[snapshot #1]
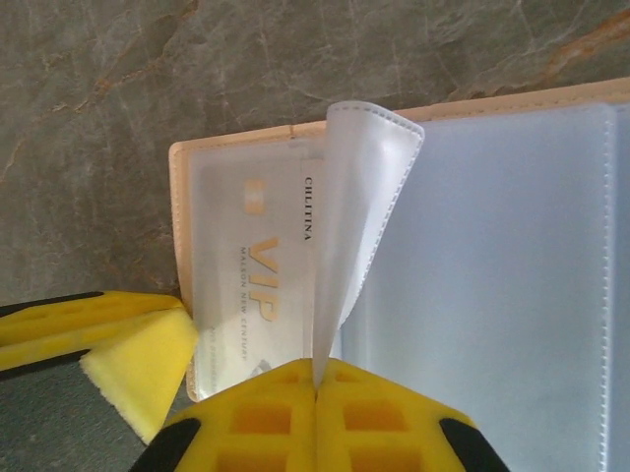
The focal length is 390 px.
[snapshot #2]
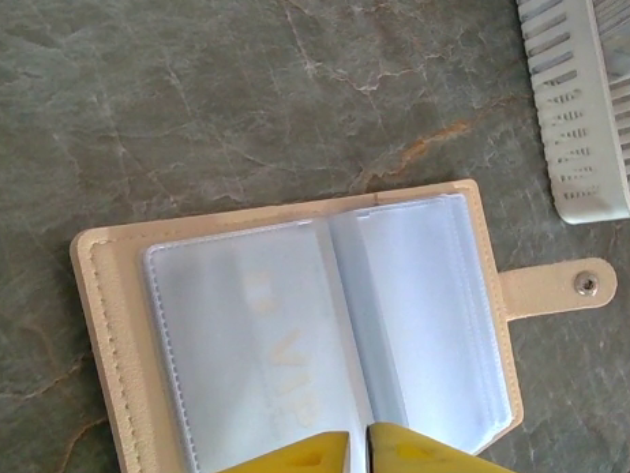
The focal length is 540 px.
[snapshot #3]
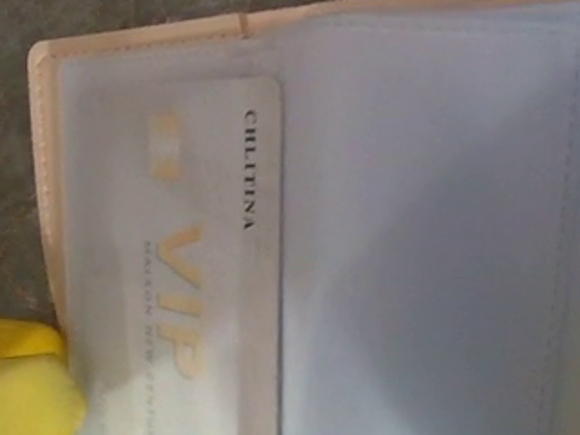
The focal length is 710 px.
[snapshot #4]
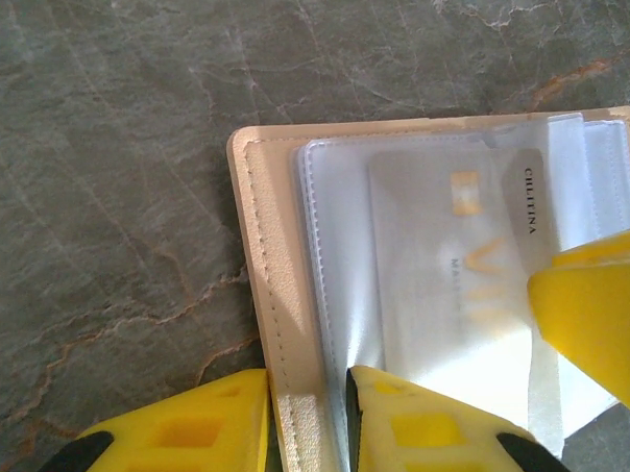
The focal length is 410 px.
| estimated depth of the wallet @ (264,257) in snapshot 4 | 8.9 cm. |
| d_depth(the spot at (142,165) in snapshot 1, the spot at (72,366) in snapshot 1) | 6.8 cm. |
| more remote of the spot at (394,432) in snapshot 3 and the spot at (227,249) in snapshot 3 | The spot at (227,249) in snapshot 3. |
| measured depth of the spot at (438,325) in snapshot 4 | 10.7 cm. |
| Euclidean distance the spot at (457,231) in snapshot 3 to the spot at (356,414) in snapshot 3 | 3.1 cm. |
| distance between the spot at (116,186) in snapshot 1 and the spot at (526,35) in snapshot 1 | 17.5 cm. |
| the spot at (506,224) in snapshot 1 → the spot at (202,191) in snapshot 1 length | 9.9 cm. |
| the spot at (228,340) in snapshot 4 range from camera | 9.2 cm. |
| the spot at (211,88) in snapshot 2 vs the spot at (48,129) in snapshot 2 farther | The spot at (211,88) in snapshot 2. |
